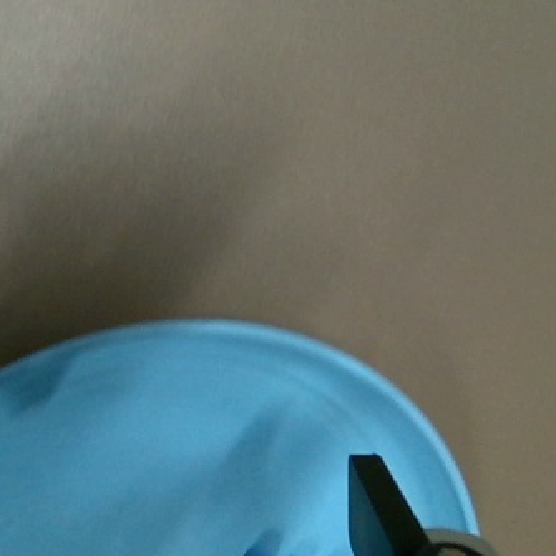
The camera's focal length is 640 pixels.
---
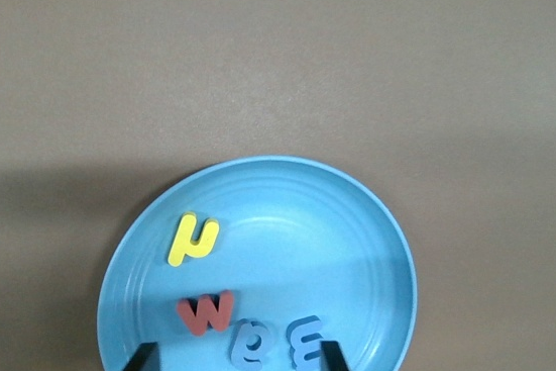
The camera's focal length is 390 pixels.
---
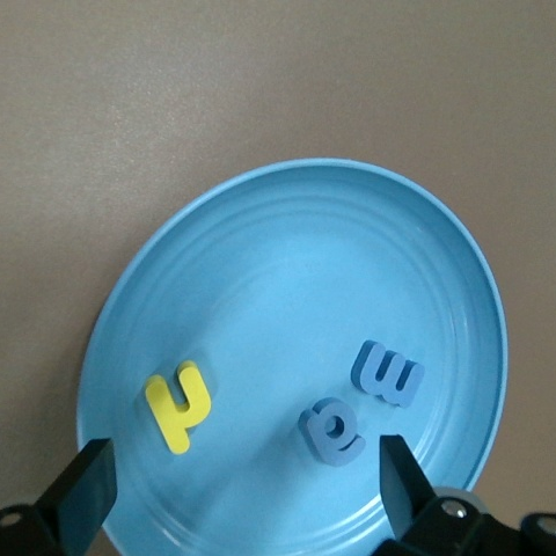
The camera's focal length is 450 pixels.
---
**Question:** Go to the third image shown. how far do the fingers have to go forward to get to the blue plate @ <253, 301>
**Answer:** Approx. 3.9 cm.

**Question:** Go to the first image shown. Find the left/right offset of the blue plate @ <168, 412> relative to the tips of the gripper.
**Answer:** 0.1 cm right.

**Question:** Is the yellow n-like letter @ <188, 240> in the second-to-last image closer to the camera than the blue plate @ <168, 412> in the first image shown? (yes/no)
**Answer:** No.

